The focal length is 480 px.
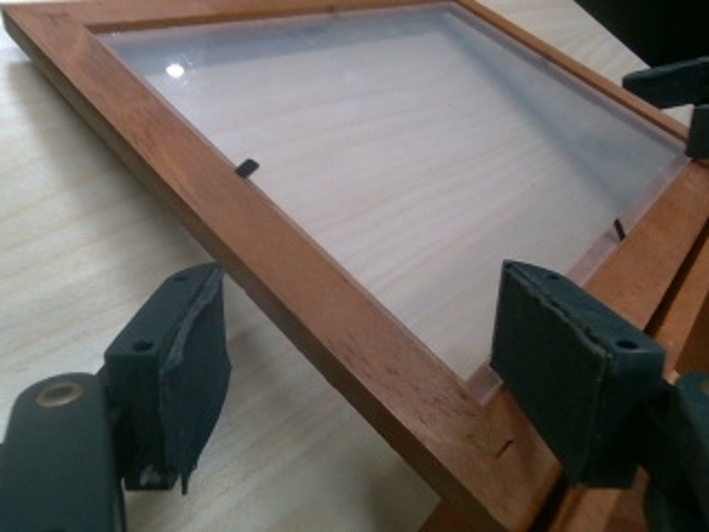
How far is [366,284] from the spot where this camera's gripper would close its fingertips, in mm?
50

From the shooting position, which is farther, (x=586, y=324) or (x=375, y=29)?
(x=375, y=29)

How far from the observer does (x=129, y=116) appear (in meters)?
0.12

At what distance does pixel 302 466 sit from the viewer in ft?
0.41

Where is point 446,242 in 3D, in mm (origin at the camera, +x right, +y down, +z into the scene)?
(35, -9, 191)

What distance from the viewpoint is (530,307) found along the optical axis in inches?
3.45

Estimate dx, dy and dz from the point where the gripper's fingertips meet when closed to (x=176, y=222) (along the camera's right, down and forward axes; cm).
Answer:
(-5.5, -2.1, 3.0)

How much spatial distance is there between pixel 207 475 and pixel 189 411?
0.154ft

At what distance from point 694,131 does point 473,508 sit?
0.22 m

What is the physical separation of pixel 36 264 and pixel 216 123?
0.08 m

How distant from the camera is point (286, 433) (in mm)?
127

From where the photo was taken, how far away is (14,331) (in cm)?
10.8

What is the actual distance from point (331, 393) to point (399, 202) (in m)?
0.09

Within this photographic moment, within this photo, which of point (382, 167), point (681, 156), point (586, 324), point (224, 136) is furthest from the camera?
point (681, 156)

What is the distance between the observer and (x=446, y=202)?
205mm

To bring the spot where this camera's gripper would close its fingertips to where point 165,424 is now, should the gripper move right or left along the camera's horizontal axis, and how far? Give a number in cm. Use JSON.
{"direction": "left", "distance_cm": 2.7}

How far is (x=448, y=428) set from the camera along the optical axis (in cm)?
8.7

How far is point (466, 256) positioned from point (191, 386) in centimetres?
13.6

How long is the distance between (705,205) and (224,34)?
0.21 metres

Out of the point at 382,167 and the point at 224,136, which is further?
the point at 382,167

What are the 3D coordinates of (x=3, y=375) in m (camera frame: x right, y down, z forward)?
(-0.080, 0.025, 0.103)

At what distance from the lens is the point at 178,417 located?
70 mm

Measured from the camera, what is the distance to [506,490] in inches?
3.25

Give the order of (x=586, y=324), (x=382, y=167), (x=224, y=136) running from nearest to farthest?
1. (x=586, y=324)
2. (x=224, y=136)
3. (x=382, y=167)

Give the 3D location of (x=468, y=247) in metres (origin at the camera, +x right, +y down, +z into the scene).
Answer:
(0.044, -0.007, 0.194)

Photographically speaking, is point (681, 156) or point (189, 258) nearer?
point (189, 258)

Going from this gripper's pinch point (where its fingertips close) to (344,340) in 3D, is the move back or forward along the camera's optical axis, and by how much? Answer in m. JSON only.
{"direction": "back", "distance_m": 0.022}
